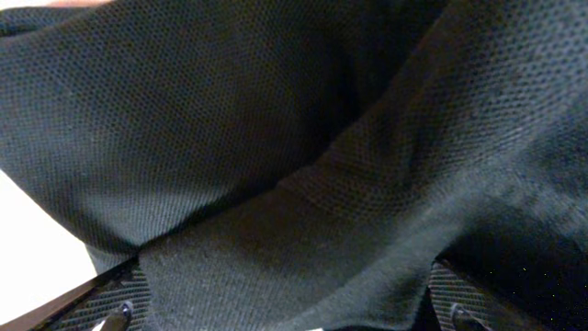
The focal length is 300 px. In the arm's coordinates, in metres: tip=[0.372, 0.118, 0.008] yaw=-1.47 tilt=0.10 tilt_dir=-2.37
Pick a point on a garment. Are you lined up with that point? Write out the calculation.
Garment: at (295, 146)
Going straight down, the gripper lands at: (290, 273)
Error right in the picture ~ 0.003 m
Error up in the picture ~ 0.038 m
Picture right, in the arm's axes = (cos(yaw), sin(yaw)) = (cos(-1.47), sin(-1.47)) = (0.101, -0.995)
Picture up, in the arm's axes = (-sin(yaw), cos(yaw)) = (0.995, 0.101)
Move = error right * picture right + error up * picture up = 0.003 * (0.101, -0.995) + 0.038 * (0.995, 0.101) = (0.038, 0.001) m
Target = tip + move = (0.372, 0.118) + (0.038, 0.001) = (0.410, 0.119) m
Length of the move = sqrt(0.038**2 + 0.001**2) = 0.038 m
Lined up (within 0.02 m)? 0.038 >= 0.02, so no
